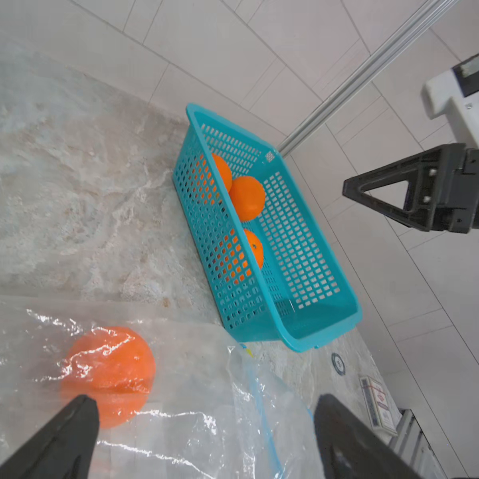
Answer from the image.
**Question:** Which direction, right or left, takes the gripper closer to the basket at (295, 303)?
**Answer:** right

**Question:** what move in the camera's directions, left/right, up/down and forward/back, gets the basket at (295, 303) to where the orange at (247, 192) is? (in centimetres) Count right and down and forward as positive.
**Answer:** (-9.9, -18.7, -5.0)

